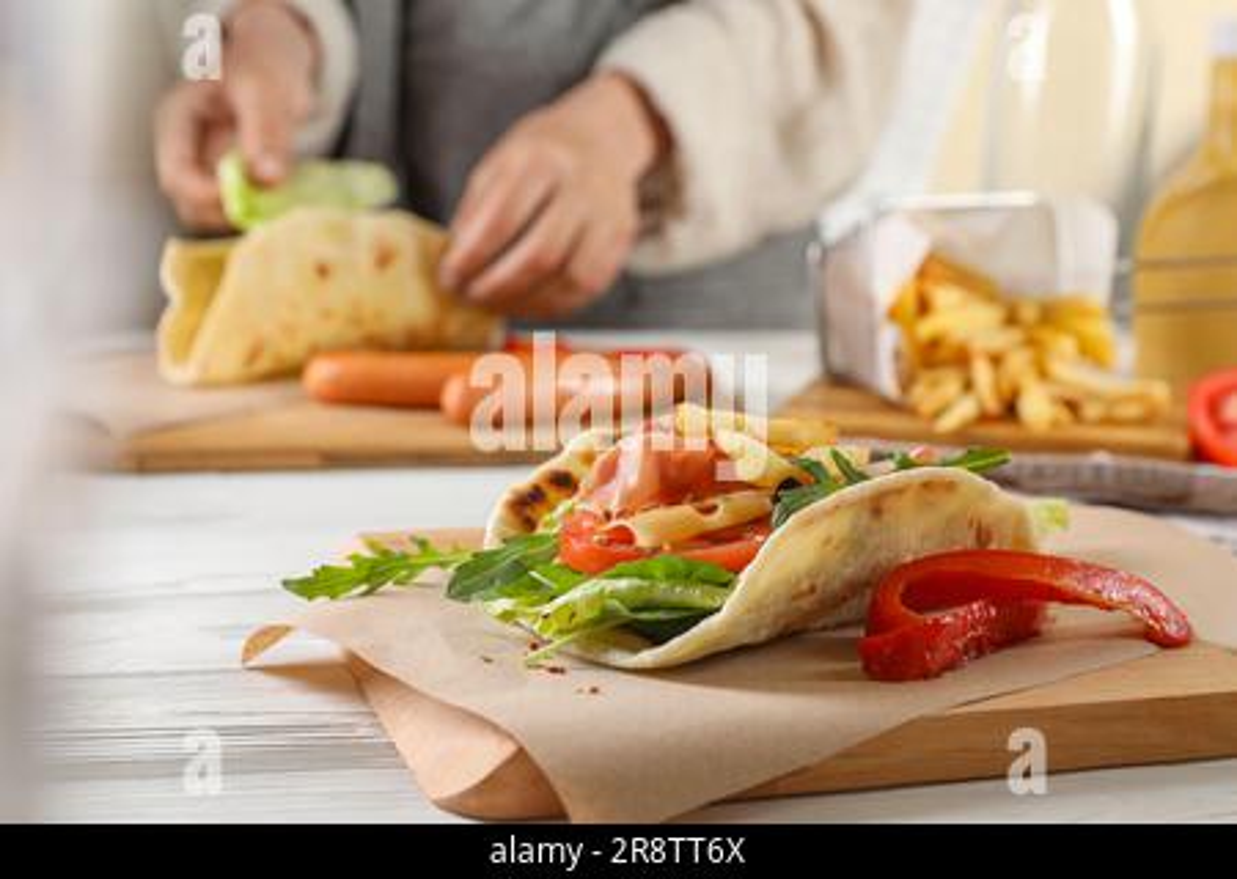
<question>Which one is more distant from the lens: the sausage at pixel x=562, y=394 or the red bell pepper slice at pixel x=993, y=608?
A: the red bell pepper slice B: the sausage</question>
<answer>B</answer>
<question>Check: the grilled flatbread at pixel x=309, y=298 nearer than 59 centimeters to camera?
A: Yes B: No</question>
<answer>B</answer>
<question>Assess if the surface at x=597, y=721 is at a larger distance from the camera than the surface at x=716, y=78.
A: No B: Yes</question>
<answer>A</answer>
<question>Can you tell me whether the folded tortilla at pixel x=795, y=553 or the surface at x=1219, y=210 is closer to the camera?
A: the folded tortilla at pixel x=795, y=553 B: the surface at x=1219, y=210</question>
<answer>A</answer>
